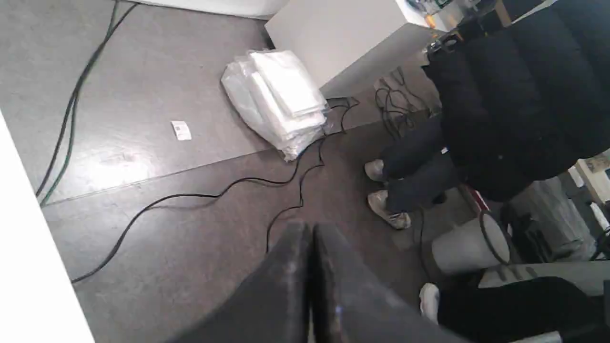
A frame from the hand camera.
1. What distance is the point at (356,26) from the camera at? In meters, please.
0.983 m.
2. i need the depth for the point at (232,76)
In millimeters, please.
Roughly 1045 mm.
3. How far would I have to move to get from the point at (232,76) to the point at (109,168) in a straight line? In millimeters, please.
My estimate is 385 mm.
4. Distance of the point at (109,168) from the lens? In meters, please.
About 0.769 m.
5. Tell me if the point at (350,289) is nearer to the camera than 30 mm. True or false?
false
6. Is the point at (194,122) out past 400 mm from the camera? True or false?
true
